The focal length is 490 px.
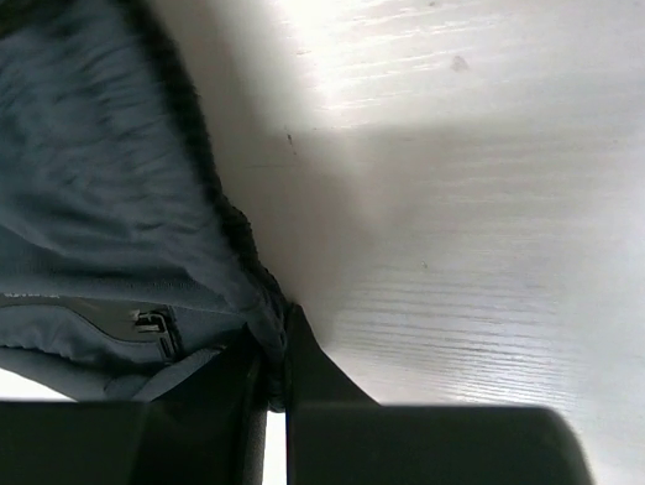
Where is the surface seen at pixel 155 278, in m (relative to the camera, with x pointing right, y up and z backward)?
(-0.048, -0.010, -0.135)

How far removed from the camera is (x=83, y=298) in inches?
5.99

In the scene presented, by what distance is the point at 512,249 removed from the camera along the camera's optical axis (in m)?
0.106

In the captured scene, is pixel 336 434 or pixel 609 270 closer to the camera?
pixel 336 434

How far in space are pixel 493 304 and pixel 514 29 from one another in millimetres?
65

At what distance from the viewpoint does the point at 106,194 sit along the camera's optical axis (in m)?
0.121

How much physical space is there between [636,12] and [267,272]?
93 millimetres

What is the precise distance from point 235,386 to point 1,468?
5.6 centimetres

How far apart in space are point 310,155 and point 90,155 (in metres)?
0.055

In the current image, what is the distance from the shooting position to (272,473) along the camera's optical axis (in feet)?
0.156

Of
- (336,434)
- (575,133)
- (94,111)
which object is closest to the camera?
(336,434)

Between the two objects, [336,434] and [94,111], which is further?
[94,111]

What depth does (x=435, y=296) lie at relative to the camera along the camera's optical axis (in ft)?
0.399

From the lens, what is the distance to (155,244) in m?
0.127

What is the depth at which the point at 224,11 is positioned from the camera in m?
0.084

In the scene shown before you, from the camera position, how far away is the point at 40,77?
10.5 cm

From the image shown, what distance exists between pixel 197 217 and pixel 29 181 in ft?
0.158

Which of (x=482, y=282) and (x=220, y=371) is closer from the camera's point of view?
(x=220, y=371)

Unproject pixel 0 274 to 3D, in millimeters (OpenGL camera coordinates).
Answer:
(-106, -10, -153)

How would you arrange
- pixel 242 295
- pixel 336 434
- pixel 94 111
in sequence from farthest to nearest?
pixel 242 295 → pixel 94 111 → pixel 336 434

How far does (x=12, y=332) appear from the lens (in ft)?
0.594

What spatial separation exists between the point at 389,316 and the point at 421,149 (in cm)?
5.3

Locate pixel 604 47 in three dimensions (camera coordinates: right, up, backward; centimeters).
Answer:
(4.3, 2.9, -7.5)
